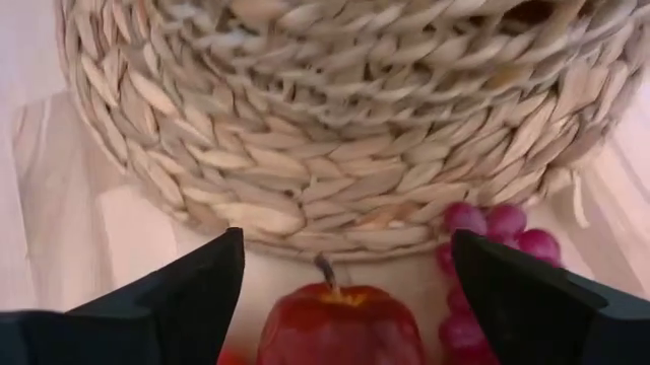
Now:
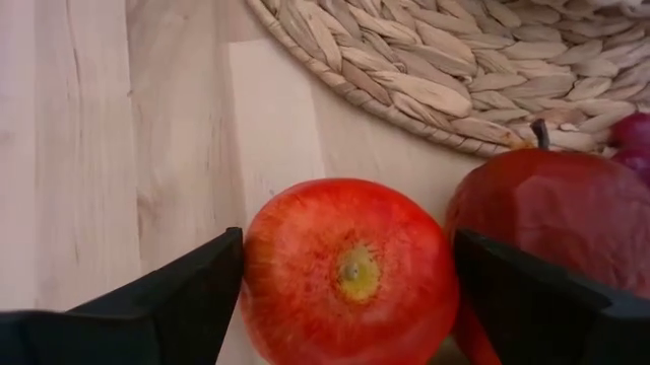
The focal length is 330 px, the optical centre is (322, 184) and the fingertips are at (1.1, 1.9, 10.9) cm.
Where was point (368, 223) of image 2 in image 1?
out of view
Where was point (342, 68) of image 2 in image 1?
[186, 206]
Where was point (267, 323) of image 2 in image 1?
out of view
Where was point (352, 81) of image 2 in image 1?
[195, 217]
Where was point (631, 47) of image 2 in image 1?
[456, 125]
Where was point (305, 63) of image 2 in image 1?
[156, 205]
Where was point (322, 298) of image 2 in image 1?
out of view
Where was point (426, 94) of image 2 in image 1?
[255, 220]
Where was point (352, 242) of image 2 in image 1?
out of view
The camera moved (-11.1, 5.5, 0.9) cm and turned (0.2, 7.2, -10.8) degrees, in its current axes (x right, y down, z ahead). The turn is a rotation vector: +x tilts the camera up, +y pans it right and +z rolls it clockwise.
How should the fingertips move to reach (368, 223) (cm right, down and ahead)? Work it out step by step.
In image 1: out of view, so can't triangulate
Depth ≈ 9.9 cm
Right of the camera = (x − centre x) × depth ÷ focal length = (368 − 322) × 9.9 ÷ 330 = 1.4 cm
Down from the camera = (y − centre y) × depth ÷ focal length = (223 − 184) × 9.9 ÷ 330 = 1.2 cm
From the fingertips = (right, down, depth) − fingertips = (1.4, 1.2, 9.9) − (1.1, 1.9, 10.9) = (0.3, -0.7, -1.0) cm
Between the fingers? maybe
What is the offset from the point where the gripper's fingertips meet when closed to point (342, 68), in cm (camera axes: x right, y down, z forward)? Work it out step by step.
In image 1: (186, 206)
Lens distortion: small
With the camera's turn undone = (186, 206) rotated by (-0.2, -7.2, 10.8) degrees = (133, 177)
Disparity in x = 133 − 342 = -209 px
Pixels from centre = 133 − 322 = -189 px
Depth = (focal length × move right − pixels from centre × move ahead) ÷ disparity = (330 × (-11.1) − (-189) × 0.9) ÷ (-209) = (-3663 − (-170.1)) ÷ (-209) = -3492.9 ÷ (-209) = 16.7 cm
Right of the camera = (x − centre x) × depth ÷ focal length = (342 − 322) × 16.7 ÷ 330 = 1.0 cm
Down from the camera = (y − centre y) × depth ÷ focal length = (68 − 184) × 16.7 ÷ 330 = -5.9 cm
From the fingertips = (right, down, depth) − fingertips = (1.0, -5.9, 16.7) − (1.1, 1.9, 10.9) = (-0.1, -7.8, 5.8) cm
Between the fingers? no
